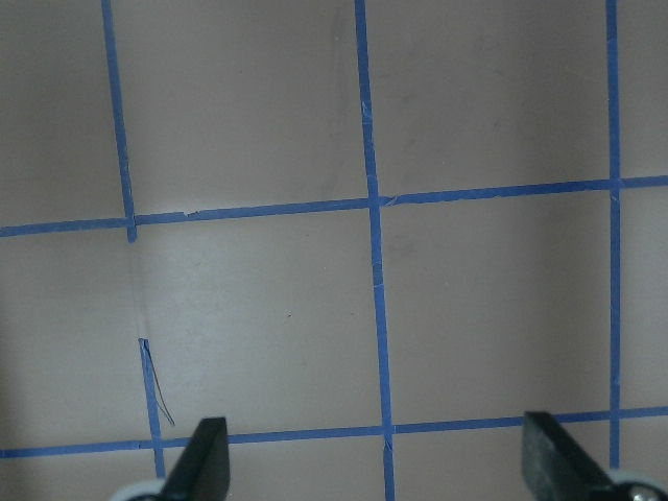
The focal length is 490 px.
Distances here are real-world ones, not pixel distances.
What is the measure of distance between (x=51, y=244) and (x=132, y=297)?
0.098 m

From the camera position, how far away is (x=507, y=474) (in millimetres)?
516

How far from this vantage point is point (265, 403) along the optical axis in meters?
0.511

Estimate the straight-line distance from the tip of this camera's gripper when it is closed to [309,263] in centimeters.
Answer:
33.8

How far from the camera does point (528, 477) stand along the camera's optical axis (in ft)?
0.460

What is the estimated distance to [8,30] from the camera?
0.471 m

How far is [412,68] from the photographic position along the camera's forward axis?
0.468 m

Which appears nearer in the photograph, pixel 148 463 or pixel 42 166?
pixel 42 166

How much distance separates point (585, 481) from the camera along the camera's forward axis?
10.9cm

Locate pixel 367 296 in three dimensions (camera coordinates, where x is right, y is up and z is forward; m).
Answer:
(0.032, -0.047, 0.496)

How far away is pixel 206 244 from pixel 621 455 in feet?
1.602

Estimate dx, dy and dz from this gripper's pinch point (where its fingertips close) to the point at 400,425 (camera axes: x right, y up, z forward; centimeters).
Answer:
(5.6, -12.7, 35.2)

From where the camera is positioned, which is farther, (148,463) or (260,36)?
(148,463)

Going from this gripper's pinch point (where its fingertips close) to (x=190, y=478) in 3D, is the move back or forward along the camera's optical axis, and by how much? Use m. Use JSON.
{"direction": "back", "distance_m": 0.048}

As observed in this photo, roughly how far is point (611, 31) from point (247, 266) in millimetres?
419

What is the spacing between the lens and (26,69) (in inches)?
18.71

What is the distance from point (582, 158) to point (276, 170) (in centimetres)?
30.2

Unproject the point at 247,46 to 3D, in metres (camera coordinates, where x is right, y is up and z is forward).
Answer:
(-0.085, 0.197, 0.468)

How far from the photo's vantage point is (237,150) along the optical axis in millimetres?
480

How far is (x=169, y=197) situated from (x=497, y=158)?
0.327 meters

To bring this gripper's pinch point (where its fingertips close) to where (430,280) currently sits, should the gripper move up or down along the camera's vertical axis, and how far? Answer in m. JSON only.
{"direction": "up", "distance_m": 0.028}

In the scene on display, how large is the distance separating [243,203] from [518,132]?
0.914ft

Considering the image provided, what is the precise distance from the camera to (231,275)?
1.625ft

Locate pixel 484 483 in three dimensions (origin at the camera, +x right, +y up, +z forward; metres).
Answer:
(0.159, -0.249, 0.518)

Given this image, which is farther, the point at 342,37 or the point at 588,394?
the point at 588,394
